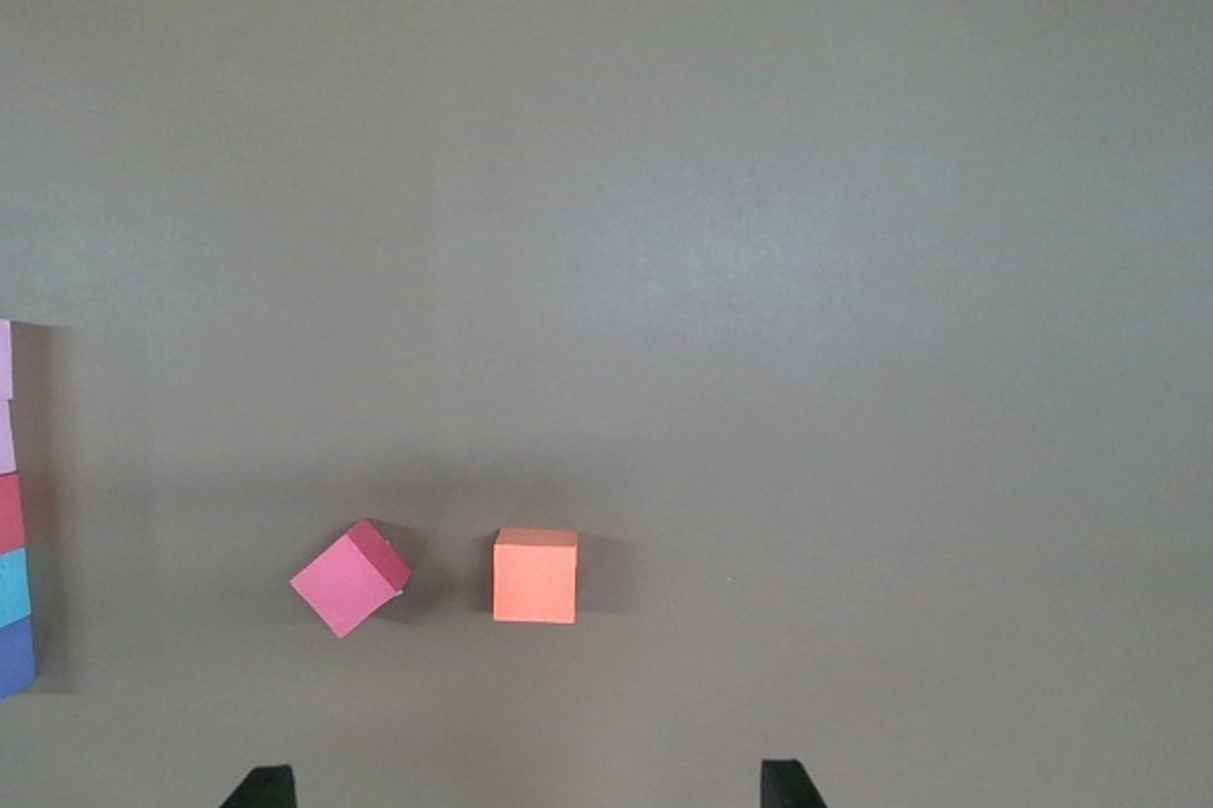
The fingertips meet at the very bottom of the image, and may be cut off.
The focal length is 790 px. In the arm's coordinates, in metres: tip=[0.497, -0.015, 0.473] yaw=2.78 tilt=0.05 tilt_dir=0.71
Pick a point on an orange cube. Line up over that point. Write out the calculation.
Orange cube: pixel (533, 557)
Spot straight below the gripper: (578, 467)
Error right in the image ≈ -0.033 m
Error up in the image ≈ -0.060 m
Image right, in the arm's axes = (cos(yaw), sin(yaw)) = (cos(2.78), sin(2.78)) = (-0.935, 0.354)
Image up, in the arm's axes = (-sin(yaw), cos(yaw)) = (-0.354, -0.935)
Move = error right × image right + error up × image up = -0.033 × (-0.935, 0.354) + (-0.060) × (-0.354, -0.935) = (0.052, 0.044) m
Target = tip + move = (0.497, -0.015) + (0.052, 0.044) = (0.549, 0.029) m
Distance to move = √(0.052² + 0.044²) = 0.068 m
Already lined up (within 0.02 m)? 0.068 ≥ 0.02, so no
